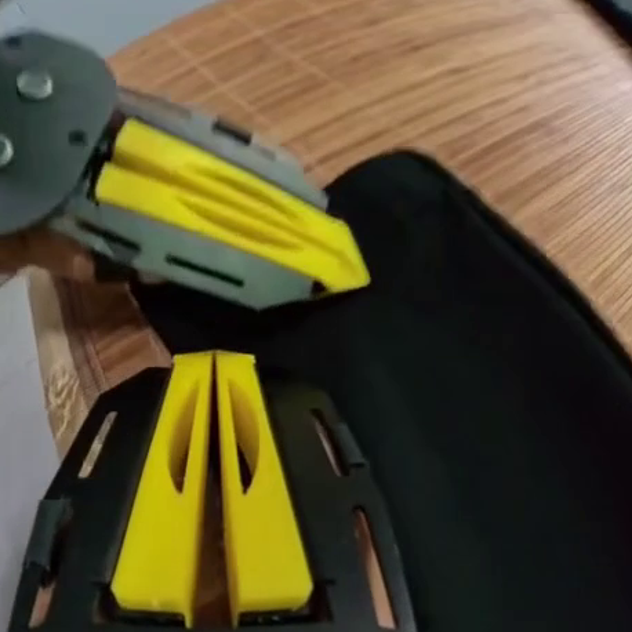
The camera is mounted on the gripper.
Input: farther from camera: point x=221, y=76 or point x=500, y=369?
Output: point x=221, y=76
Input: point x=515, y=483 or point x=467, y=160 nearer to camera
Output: point x=515, y=483
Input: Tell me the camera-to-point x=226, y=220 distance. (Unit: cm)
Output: 12.5
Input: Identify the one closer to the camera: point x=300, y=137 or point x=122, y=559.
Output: point x=122, y=559
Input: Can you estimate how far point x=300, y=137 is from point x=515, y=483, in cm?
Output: 22.7
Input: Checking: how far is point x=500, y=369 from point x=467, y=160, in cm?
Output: 13.8
